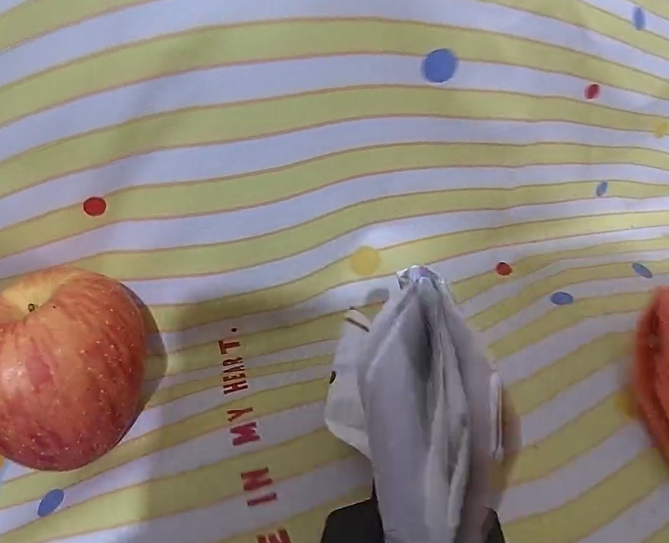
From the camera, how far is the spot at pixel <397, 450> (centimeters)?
7.4
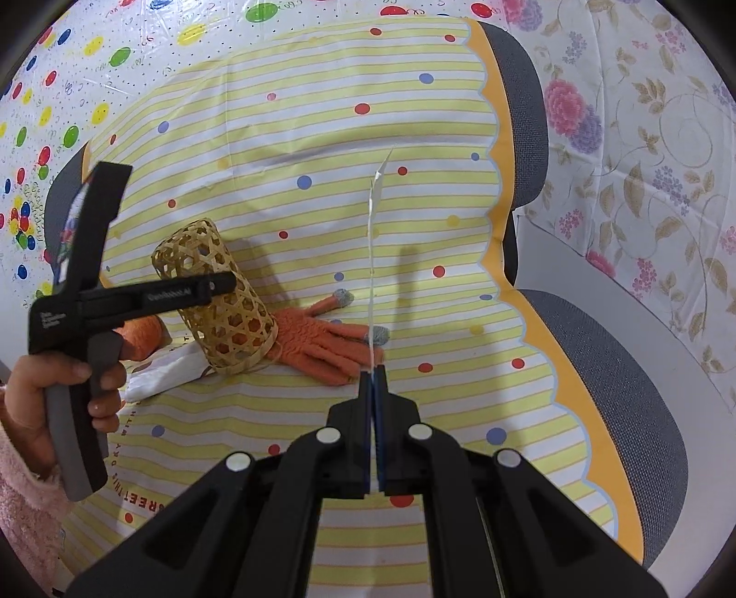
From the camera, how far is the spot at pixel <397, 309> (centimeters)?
31.4
